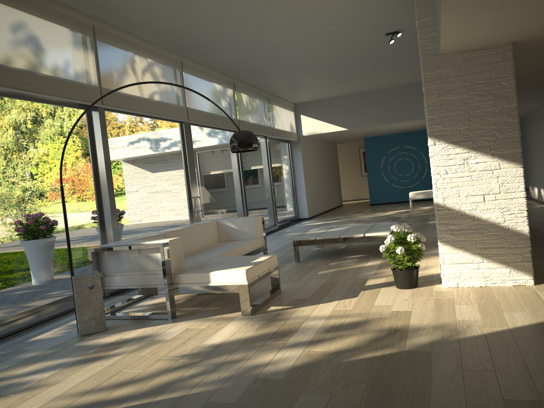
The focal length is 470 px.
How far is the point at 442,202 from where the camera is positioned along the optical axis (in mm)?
3966

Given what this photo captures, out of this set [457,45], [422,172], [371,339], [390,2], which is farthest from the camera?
[422,172]

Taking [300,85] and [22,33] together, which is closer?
[22,33]

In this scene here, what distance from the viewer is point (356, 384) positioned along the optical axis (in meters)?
2.34

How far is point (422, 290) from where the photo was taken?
13.1 feet

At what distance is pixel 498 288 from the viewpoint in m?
3.82

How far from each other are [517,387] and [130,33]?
5.41 m

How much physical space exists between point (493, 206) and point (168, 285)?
2750 mm

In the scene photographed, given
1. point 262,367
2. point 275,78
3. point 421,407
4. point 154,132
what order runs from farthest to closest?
point 275,78, point 154,132, point 262,367, point 421,407

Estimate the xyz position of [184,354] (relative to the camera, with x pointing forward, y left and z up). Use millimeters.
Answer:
(3047, 565, -1013)

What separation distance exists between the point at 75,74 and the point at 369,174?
1158 cm

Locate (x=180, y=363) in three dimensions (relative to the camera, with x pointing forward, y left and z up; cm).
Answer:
(290, 56, -102)

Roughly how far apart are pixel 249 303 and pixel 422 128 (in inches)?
458

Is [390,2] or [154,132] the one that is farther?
[154,132]

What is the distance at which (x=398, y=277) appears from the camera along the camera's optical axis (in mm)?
4111

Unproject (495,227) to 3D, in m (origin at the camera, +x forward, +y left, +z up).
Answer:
(3.85, -1.83, -0.24)

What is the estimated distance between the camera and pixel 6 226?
13.3 feet

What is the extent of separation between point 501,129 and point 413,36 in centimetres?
394

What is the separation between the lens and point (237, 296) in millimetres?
4511

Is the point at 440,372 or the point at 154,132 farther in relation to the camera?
the point at 154,132

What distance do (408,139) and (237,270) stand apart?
12.0 meters

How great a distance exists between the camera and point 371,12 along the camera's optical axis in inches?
234

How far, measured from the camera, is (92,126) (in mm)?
5167
